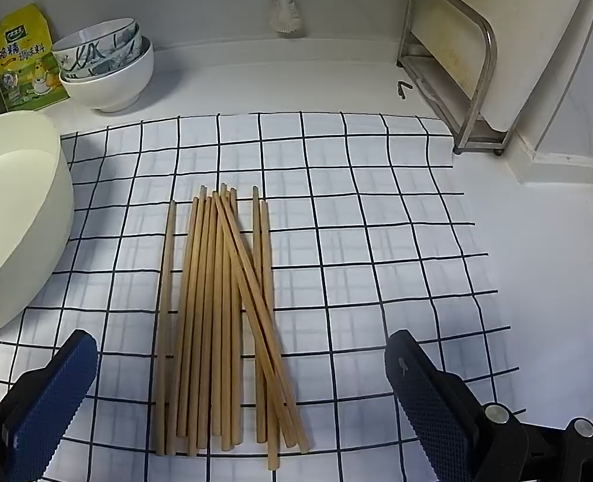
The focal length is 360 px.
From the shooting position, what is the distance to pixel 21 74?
400mm

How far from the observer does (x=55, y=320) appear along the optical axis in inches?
10.39

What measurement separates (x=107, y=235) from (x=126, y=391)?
15.7 cm

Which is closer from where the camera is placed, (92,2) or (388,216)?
(388,216)

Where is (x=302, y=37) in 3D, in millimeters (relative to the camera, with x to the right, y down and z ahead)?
(18, -308, 485)

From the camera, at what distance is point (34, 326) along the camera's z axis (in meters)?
0.26

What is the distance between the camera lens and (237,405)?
24.2 cm

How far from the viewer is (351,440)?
23.3 centimetres

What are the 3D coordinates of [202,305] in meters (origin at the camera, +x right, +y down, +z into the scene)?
(-0.076, 0.052, 0.283)

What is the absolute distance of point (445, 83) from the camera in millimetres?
465

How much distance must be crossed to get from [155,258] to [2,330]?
0.578 feet

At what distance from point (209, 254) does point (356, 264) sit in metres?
0.13

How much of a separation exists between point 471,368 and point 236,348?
19.7 centimetres

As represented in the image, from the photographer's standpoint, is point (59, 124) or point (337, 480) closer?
point (337, 480)

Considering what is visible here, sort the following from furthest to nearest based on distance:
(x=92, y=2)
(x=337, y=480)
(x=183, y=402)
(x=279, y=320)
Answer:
1. (x=92, y=2)
2. (x=279, y=320)
3. (x=183, y=402)
4. (x=337, y=480)

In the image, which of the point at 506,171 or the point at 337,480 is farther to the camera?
the point at 506,171

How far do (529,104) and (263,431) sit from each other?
45.4cm

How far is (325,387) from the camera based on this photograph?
256mm

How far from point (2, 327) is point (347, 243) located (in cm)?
33.4

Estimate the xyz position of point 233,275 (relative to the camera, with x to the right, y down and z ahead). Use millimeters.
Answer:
(-53, 29, 301)

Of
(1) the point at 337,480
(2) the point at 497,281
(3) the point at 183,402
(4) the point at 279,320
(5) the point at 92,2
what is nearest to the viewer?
(1) the point at 337,480

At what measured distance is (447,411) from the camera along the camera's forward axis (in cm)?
7.3

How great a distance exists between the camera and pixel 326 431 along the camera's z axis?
0.775 ft
